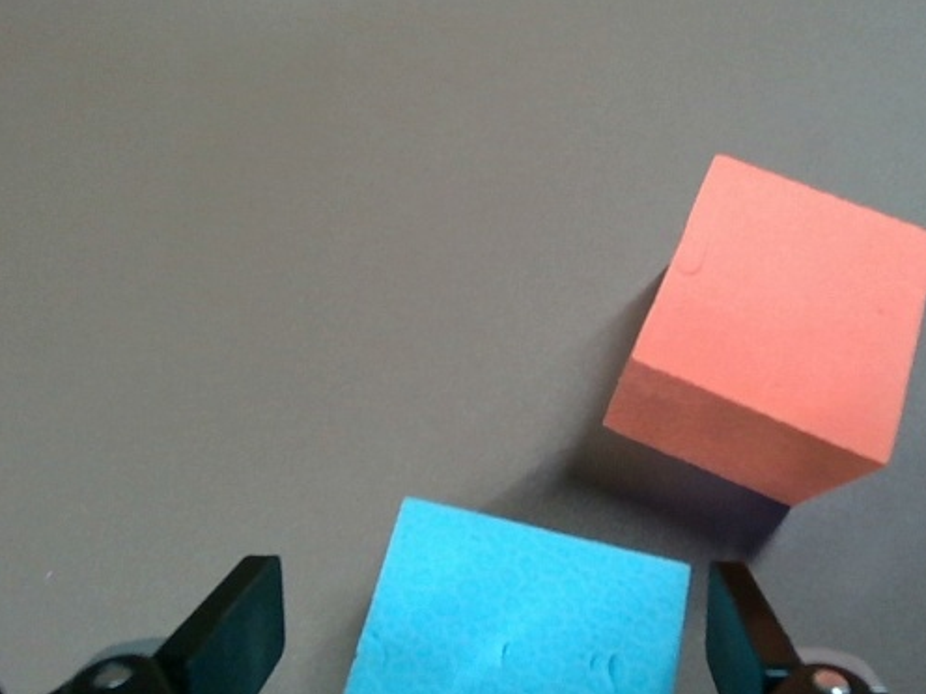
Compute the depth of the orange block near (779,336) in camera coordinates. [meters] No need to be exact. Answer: About 0.16 m from the camera.
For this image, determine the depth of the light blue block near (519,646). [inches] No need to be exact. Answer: 5 in.
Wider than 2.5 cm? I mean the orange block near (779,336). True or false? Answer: True
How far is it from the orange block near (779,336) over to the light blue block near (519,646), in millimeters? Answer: That's roughly 87 mm.
